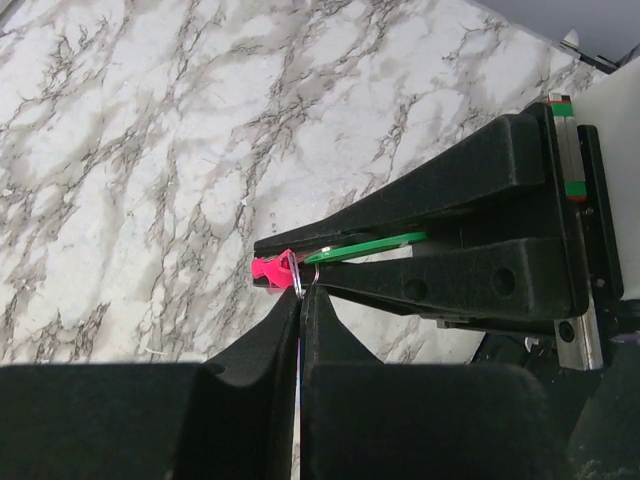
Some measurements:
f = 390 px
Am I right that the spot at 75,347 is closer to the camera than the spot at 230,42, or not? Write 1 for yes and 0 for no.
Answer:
1
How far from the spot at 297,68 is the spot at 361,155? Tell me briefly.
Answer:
Somewhere around 0.139m.
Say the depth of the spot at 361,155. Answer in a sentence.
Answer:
I'd estimate 0.468m.
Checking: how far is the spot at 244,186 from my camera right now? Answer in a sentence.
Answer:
That's 0.460m.
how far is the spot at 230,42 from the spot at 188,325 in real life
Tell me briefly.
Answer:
roughly 0.352m
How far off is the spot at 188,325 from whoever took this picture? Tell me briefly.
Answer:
Estimated at 0.433m.
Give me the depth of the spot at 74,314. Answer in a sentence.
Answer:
The camera is 0.434m from the spot at 74,314.
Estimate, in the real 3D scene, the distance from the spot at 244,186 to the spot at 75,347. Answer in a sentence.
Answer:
It comes to 0.258m.
